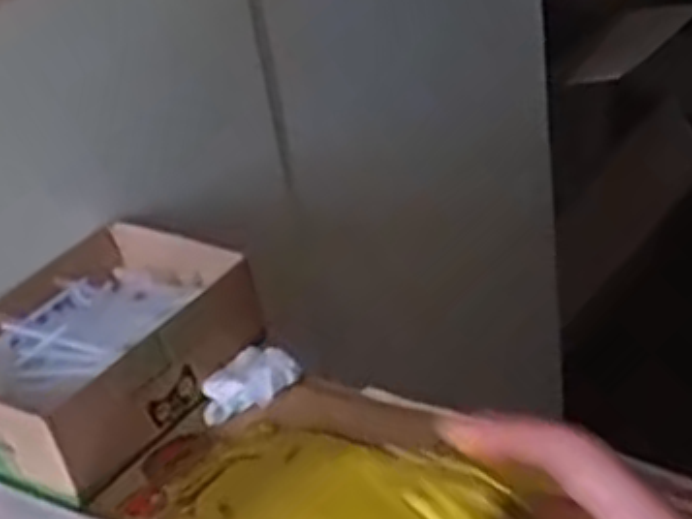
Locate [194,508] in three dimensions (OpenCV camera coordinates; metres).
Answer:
(-0.087, 0.145, 0.689)

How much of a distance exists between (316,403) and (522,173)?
0.747 metres

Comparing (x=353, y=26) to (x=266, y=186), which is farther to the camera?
(x=353, y=26)

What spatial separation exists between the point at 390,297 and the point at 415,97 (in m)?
0.257

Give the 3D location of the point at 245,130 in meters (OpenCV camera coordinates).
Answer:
(-0.081, -0.105, 0.964)

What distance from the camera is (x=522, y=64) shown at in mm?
1362

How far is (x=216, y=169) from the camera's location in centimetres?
96.6

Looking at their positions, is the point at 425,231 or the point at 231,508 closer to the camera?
the point at 231,508

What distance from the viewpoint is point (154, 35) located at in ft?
2.969

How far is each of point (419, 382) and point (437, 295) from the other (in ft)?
0.409

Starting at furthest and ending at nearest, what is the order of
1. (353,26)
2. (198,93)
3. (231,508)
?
1. (353,26)
2. (198,93)
3. (231,508)

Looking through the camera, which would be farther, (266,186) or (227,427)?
(266,186)

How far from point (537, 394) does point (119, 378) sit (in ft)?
3.167

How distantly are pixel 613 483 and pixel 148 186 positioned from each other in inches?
26.66

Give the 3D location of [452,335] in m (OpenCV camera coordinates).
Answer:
(0.140, 0.100, 1.509)

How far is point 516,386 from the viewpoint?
1553mm

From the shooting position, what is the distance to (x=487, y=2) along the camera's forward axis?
4.317ft

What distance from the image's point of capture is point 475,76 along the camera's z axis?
136.7cm

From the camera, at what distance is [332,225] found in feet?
4.690

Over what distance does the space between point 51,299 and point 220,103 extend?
8.76 inches

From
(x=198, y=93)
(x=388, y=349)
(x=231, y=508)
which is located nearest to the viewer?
(x=231, y=508)

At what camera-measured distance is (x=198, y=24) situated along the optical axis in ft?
2.993

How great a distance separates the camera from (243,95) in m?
0.952
